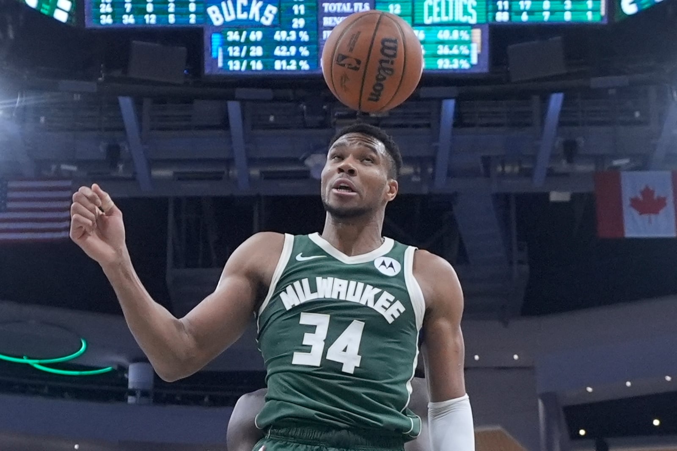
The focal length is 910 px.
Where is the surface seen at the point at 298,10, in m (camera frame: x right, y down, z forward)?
(-0.38, -2.04, 8.63)

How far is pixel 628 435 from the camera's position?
16.0 meters

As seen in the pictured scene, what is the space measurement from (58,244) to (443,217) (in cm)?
594

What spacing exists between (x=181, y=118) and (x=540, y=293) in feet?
21.6

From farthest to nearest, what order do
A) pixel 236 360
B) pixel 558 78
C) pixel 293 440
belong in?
pixel 236 360
pixel 558 78
pixel 293 440

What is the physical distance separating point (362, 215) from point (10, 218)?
884 cm

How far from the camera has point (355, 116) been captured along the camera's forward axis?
9.94 m

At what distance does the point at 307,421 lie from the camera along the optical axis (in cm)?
212

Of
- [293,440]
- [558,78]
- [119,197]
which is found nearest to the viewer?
[293,440]

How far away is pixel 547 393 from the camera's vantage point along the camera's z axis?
526 inches

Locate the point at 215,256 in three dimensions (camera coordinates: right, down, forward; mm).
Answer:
(-1827, 456, 13555)

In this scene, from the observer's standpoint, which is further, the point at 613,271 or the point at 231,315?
the point at 613,271

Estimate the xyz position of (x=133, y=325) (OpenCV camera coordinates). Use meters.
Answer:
(-0.47, 0.23, 2.09)

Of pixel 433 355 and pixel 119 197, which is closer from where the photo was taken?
pixel 433 355

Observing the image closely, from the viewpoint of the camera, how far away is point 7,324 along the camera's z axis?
13797 mm

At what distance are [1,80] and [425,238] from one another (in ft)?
22.7

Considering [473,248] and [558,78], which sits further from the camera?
[473,248]

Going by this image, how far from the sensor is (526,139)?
10.4 m

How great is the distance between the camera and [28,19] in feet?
30.9

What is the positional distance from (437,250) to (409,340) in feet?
38.5

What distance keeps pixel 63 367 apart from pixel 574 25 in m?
11.2

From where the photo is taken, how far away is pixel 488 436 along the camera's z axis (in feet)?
24.0

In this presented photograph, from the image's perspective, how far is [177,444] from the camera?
537 inches
